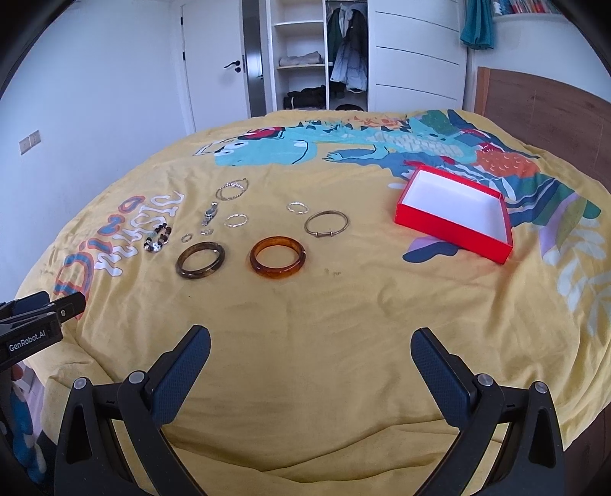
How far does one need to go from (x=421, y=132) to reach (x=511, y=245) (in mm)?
805

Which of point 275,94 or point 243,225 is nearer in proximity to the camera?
point 243,225

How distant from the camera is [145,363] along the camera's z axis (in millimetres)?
192

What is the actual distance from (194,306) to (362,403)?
0.699ft

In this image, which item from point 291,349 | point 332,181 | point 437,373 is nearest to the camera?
point 437,373

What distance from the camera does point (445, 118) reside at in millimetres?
850

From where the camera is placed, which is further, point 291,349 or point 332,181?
point 332,181

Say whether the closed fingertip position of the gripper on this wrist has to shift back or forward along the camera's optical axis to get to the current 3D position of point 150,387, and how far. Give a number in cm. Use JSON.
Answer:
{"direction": "back", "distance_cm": 7.5}

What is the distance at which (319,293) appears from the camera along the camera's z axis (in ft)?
0.879

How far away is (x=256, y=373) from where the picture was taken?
19.8cm

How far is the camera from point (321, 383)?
191 mm

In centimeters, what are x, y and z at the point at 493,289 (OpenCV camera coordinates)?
(24.9, 3.9, 25.0)

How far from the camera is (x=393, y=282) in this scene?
0.895 ft

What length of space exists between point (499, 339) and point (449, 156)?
633 mm

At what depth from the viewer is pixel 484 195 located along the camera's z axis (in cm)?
40.0

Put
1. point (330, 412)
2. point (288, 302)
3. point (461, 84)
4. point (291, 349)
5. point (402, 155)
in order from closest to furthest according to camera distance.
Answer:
point (330, 412)
point (291, 349)
point (288, 302)
point (402, 155)
point (461, 84)

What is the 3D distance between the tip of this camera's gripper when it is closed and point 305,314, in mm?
120

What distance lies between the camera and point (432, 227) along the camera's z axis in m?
0.326

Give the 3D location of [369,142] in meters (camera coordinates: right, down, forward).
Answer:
(0.187, -0.374, 0.666)

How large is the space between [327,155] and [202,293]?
486 millimetres

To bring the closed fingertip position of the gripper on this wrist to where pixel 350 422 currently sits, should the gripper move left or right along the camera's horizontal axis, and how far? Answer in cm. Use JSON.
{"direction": "right", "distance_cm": 3.3}

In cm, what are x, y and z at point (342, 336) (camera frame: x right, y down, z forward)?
(3.1, 7.6, 22.6)

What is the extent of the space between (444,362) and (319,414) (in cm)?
14.4

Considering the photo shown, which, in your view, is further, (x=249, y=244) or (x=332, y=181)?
(x=332, y=181)

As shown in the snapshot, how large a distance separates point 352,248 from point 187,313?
0.757ft

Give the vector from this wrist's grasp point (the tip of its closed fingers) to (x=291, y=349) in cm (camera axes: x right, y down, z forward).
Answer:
(-2.0, 5.0, 8.8)

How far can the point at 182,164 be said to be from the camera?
0.641 metres
